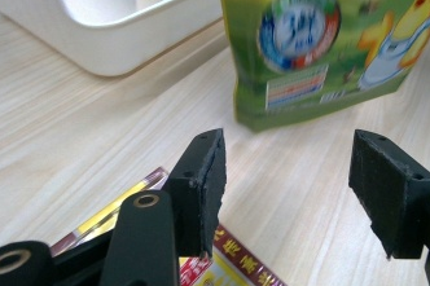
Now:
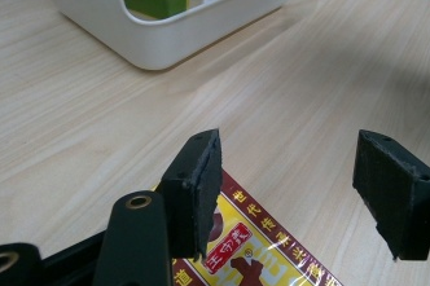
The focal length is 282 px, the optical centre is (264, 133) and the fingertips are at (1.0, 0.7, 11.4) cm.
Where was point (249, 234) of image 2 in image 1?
[209, 261]
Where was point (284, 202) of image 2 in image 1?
[253, 217]
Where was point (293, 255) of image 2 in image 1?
[259, 282]
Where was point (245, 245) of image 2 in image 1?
[204, 275]
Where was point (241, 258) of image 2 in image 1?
out of view
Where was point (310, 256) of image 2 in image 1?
[279, 282]
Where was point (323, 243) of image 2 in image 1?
[296, 261]
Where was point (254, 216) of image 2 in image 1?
[216, 240]
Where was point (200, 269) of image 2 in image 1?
out of view
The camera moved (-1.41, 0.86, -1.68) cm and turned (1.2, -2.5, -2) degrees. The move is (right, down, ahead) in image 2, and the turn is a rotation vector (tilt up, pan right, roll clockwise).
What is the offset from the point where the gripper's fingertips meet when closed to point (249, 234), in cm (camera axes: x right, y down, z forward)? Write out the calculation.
In image 1: (209, 261)
Lens distortion: small
With the camera's turn undone = (209, 261) rotated by (-1.2, 2.5, 2) degrees = (217, 265)
Disparity in x = 217 − 249 = -32 px
Pixels from centre = 217 − 264 = -47 px
Depth = (focal length × move right − pixels from centre × move ahead) / disparity = (282 × (-1.41) − (-47) × (-1.68)) / (-32) = (-397.62 − 78.96) / (-32) = -476.58 / (-32) = 14.9 cm
Right of the camera = (x − centre x) × depth / focal length = (249 − 264) × 14.9 / 282 = -0.8 cm
Down from the camera = (y − centre y) × depth / focal length = (234 − 133) × 14.9 / 282 = 5.3 cm
Offset = (right, down, depth) − fingertips = (-0.8, 5.3, 14.9) − (1.0, 0.7, 11.4) = (-1.8, 4.6, 3.5) cm
Would the fingertips close on that exact spot? no
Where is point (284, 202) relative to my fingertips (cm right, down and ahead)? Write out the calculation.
In image 1: (253, 217)
Lens distortion: small
With the camera's turn undone = (253, 217) rotated by (-1.2, 2.5, 2) degrees = (262, 223)
Disparity in x = 262 − 284 = -22 px
Pixels from centre = 262 − 264 = -2 px
Depth = (focal length × move right − pixels from centre × move ahead) / disparity = (282 × (-1.41) − (-2) × (-1.68)) / (-22) = (-397.62 − 3.36) / (-22) = -400.98 / (-22) = 18.2 cm
Right of the camera = (x − centre x) × depth / focal length = (284 − 264) × 18.2 / 282 = 1.3 cm
Down from the camera = (y − centre y) × depth / focal length = (202 − 133) × 18.2 / 282 = 4.5 cm
Offset = (right, down, depth) − fingertips = (1.3, 4.5, 18.2) − (1.0, 0.7, 11.4) = (0.3, 3.8, 6.8) cm
Would the fingertips close on that exact spot? no
